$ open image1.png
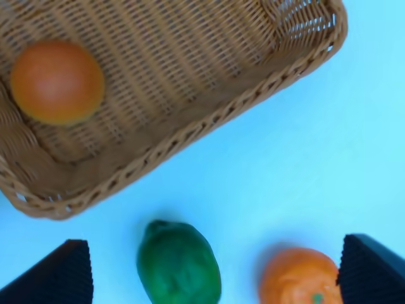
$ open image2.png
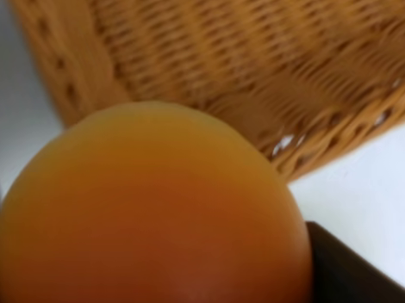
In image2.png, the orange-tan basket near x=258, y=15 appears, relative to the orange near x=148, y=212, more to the right.
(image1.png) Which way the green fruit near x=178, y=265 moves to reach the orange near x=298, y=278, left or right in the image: right.
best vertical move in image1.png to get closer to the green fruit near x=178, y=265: down
